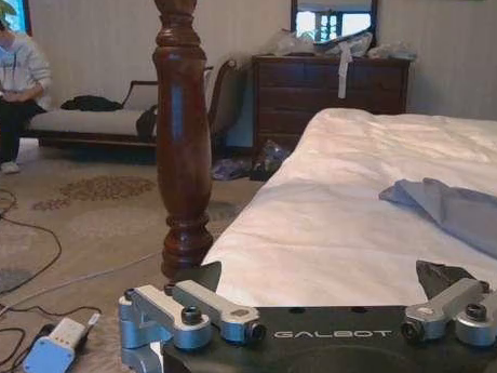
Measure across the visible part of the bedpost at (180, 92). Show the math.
Actual size ≈ 7.4 cm
Opposite edges: (159, 93), (203, 91)
Apparent size = sqrt((203 - 159)^2 + (93 - 91)^2) = 44 px
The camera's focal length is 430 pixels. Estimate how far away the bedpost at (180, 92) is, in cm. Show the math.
Depth = focal length * actual size / apparent size = 430 * 7.4 / 44 = 72.3 cm
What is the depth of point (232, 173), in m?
3.17
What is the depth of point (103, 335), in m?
1.29
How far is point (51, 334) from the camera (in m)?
1.13
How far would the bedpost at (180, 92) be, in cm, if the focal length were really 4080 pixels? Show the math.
Depth = focal length * actual size / apparent size = 4080 * 7.4 / 44 = 686.2 cm
